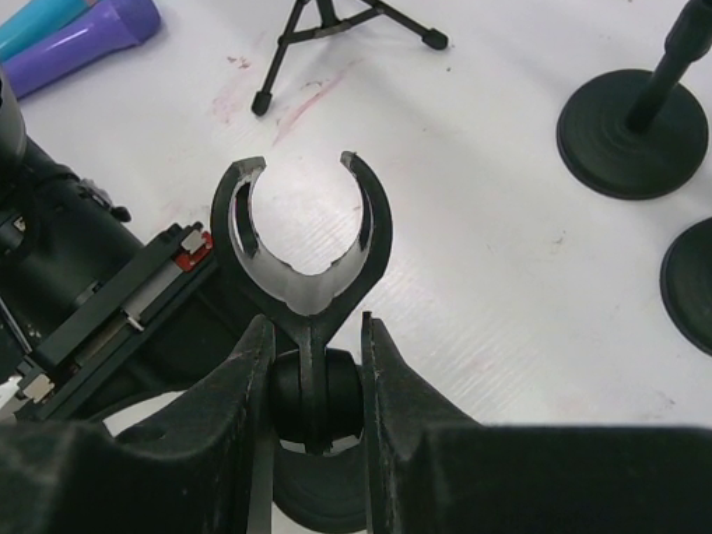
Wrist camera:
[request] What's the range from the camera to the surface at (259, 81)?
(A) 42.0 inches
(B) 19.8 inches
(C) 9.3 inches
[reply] B
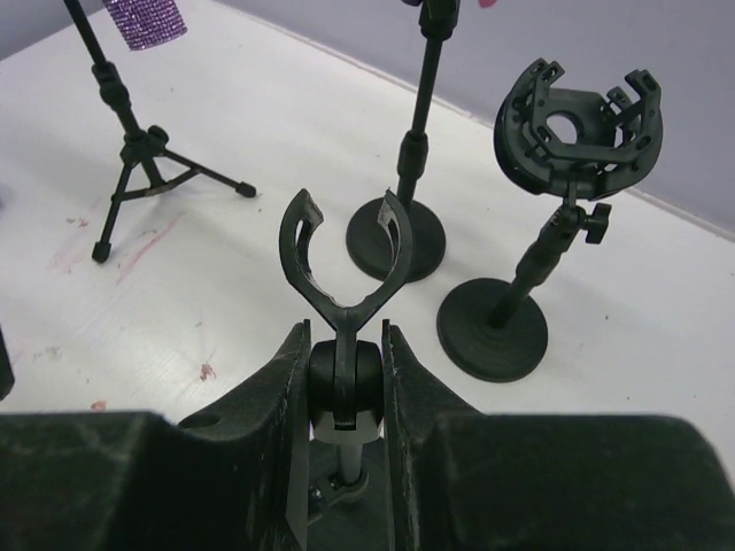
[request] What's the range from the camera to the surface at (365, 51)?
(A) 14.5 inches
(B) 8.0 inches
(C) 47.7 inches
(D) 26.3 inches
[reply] D
